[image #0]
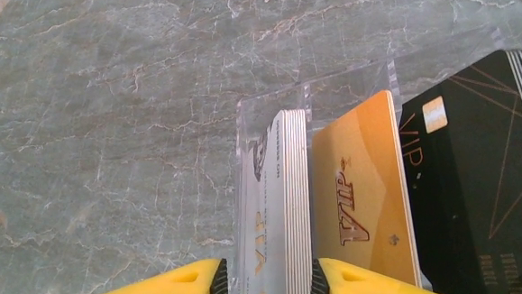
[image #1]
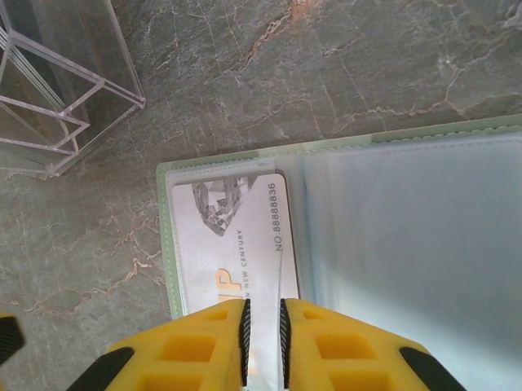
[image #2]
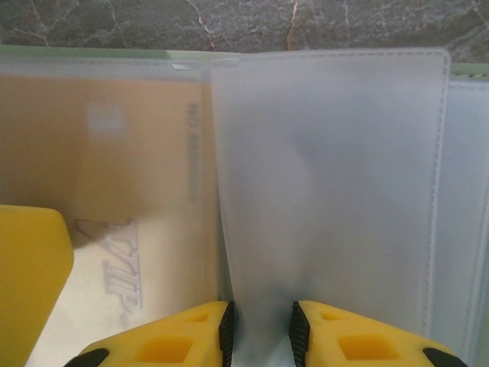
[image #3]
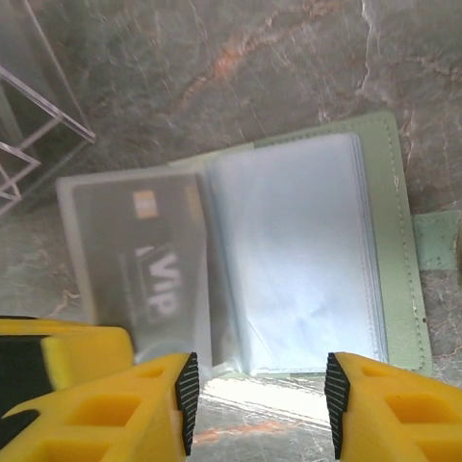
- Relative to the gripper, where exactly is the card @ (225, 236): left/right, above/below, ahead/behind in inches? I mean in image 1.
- left: 0.6 inches, up: 0.0 inches, forward: 1.5 inches
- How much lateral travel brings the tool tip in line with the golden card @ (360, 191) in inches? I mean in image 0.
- right: 1.3 inches
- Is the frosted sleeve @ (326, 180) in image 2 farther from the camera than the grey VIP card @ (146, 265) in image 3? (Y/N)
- N
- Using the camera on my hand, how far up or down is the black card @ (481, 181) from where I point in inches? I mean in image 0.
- up: 0.7 inches
